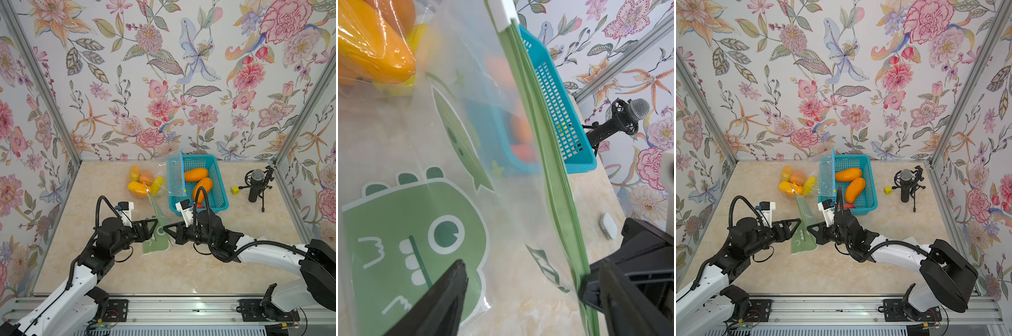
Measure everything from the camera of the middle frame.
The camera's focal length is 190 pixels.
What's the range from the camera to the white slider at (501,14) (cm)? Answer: 8.3
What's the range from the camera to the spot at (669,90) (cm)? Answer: 58.8
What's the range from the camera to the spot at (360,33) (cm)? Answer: 17.9
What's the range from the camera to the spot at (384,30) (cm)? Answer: 19.0
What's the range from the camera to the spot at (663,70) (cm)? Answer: 60.6
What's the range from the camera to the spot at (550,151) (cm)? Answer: 9.2
